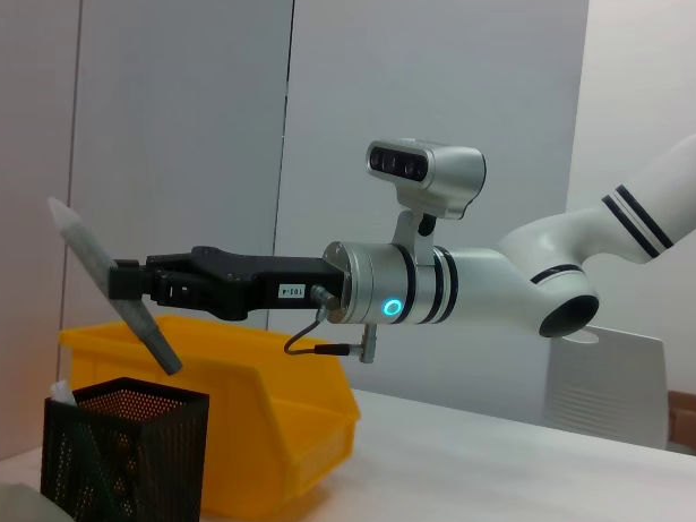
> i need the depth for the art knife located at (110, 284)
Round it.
0.44 metres
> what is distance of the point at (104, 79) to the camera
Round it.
0.66 metres
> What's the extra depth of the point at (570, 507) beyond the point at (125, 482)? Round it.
0.22 metres
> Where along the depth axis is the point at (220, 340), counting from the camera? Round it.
0.66 metres
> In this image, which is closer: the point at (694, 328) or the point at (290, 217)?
the point at (290, 217)
